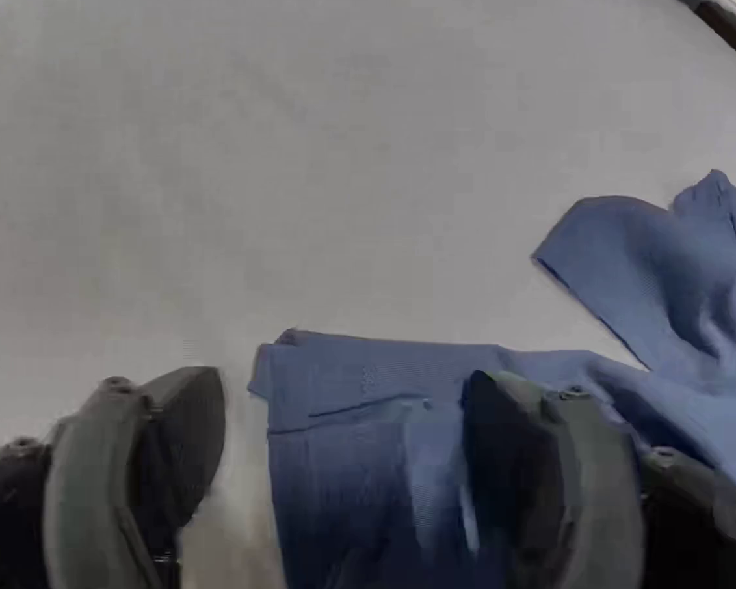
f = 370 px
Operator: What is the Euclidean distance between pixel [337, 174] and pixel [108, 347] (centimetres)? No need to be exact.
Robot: 11 cm
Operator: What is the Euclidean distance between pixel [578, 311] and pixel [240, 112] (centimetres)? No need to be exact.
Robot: 17 cm
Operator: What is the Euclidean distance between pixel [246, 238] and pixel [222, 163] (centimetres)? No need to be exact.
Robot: 4 cm
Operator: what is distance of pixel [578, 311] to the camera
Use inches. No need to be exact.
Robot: 5 in
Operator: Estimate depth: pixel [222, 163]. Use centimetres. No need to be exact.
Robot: 13 cm
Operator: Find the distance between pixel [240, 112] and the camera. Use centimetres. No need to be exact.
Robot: 15 cm
